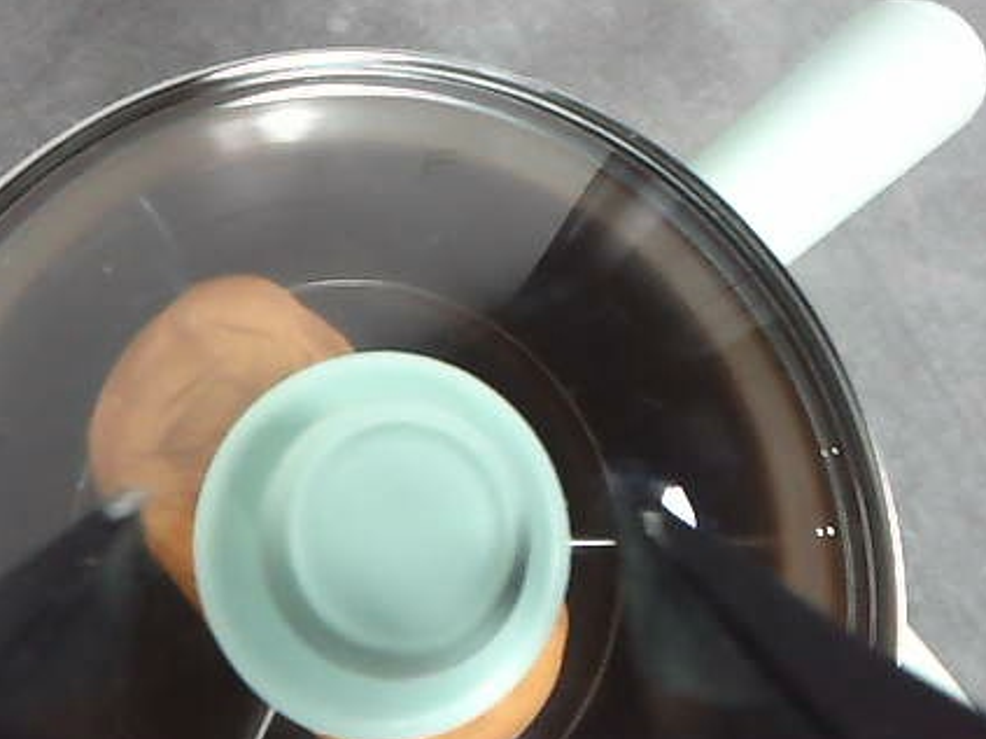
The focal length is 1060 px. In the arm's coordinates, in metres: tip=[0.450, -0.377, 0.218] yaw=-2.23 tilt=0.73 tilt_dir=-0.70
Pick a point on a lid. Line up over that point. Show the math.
Lid: at (353, 453)
Where the gripper would land: (389, 523)
Gap right in the picture ≈ -0.005 m
Gap up in the picture ≈ 0.006 m
Picture right, in the arm's axes = (cos(yaw), sin(yaw)) = (cos(-2.23), sin(-2.23)) = (-0.612, -0.790)
Picture up, in the arm's axes = (-sin(yaw), cos(yaw)) = (0.790, -0.612)
Move = gap right × picture right + gap up × picture up = -0.005 × (-0.612, -0.790) + 0.006 × (0.790, -0.612) = (0.008, 0.000) m
New position = tip + move = (0.450, -0.377) + (0.008, 0.000) = (0.458, -0.377) m
Length of the move = √(0.008² + 0.000²) = 0.008 m
Lined up before moving (within 0.02 m)? 0.008 < 0.02, so yes
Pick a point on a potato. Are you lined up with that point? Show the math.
Potato: at (201, 411)
Where the gripper would land: (389, 523)
Gap right in the picture ≈ -0.029 m
Gap up in the picture ≈ 0.022 m
Picture right, in the arm's axes = (cos(yaw), sin(yaw)) = (cos(-2.23), sin(-2.23)) = (-0.612, -0.790)
Picture up, in the arm's axes = (-sin(yaw), cos(yaw)) = (0.790, -0.612)
Move = gap right × picture right + gap up × picture up = -0.029 × (-0.612, -0.790) + 0.022 × (0.790, -0.612) = (0.035, 0.009) m
New position = tip + move = (0.450, -0.377) + (0.035, 0.009) = (0.485, -0.368) m
Length of the move = √(0.035² + 0.009²) = 0.036 m
Lined up (within 0.02 m)? 0.036 ≥ 0.02, so no
